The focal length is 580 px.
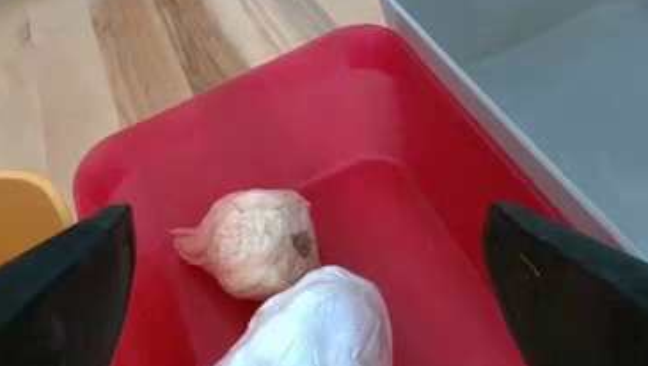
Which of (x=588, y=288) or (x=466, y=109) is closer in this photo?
(x=588, y=288)

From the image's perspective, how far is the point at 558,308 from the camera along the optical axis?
0.090 meters

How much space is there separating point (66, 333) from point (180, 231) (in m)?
0.166

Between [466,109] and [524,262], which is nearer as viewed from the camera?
[524,262]

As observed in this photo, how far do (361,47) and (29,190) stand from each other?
0.418 ft

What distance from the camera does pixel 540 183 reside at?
0.152m

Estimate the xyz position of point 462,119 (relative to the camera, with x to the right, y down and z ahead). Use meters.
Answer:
(0.041, -0.019, 0.178)

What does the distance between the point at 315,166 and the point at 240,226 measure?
0.188 feet

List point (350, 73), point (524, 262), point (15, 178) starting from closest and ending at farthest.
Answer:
point (524, 262) → point (15, 178) → point (350, 73)

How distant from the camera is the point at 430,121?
20.1 cm

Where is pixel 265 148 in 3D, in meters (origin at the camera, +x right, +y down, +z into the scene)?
(-0.024, -0.014, 0.232)

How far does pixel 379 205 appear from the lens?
243 millimetres

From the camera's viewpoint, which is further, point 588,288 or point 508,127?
point 508,127

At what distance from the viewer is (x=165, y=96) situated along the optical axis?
0.307 metres

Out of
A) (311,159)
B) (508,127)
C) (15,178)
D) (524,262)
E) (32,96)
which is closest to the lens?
(524,262)

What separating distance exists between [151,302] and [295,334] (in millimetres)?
72

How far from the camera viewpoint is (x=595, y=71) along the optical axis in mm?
259

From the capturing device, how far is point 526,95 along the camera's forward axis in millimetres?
260

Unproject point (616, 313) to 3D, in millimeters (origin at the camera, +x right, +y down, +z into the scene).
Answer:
(37, 16, 79)

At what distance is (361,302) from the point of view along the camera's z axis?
0.175 meters

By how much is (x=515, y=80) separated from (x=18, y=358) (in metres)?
0.244

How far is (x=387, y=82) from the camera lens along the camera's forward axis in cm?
22.2
